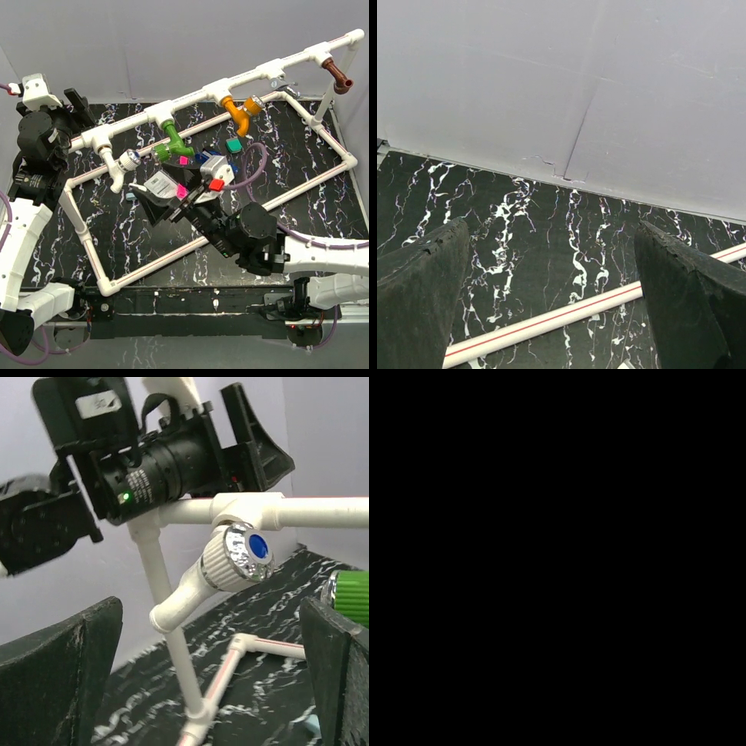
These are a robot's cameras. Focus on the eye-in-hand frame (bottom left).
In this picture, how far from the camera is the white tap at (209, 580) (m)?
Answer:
0.204 m
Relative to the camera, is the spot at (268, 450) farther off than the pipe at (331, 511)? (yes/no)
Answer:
yes
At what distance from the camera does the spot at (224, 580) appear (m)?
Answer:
0.194 m
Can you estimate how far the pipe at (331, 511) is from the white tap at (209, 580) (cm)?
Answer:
12.0 cm
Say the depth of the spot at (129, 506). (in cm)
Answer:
28.5 cm
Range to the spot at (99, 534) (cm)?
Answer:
28.1 cm
